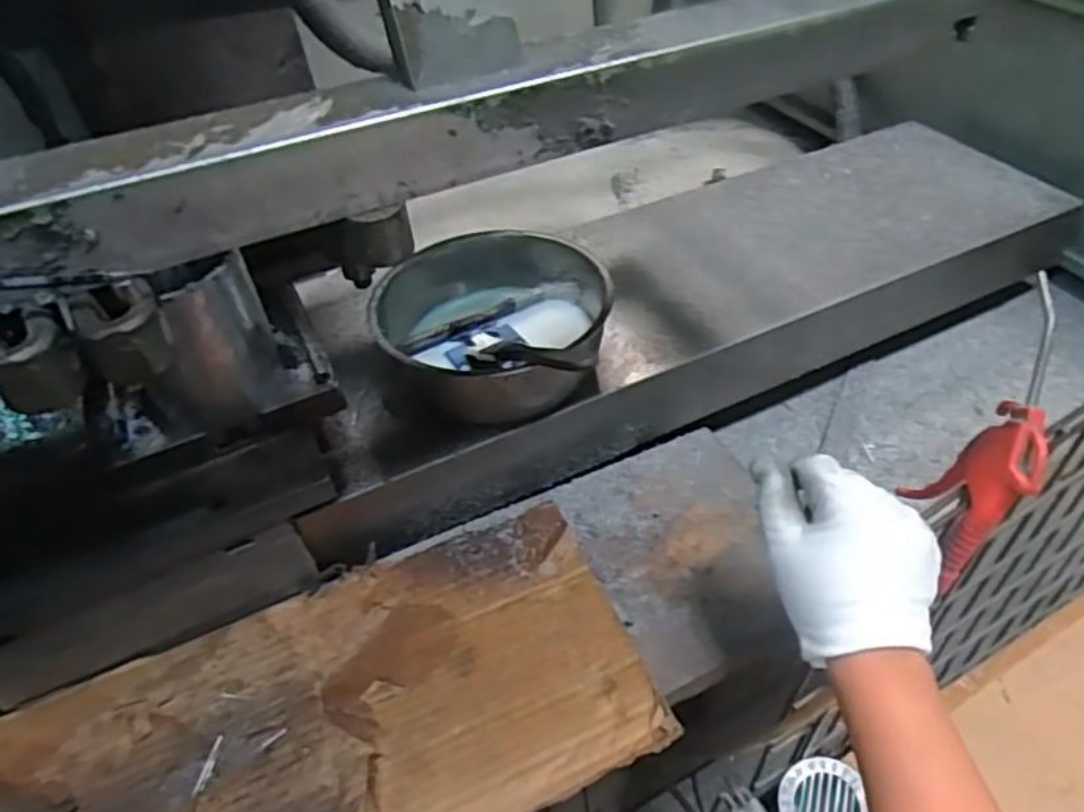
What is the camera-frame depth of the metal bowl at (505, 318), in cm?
60.8
